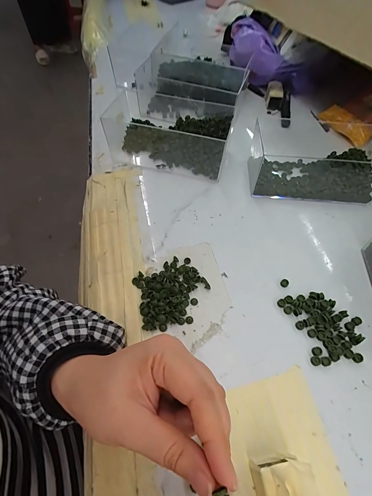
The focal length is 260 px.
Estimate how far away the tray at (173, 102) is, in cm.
45.3
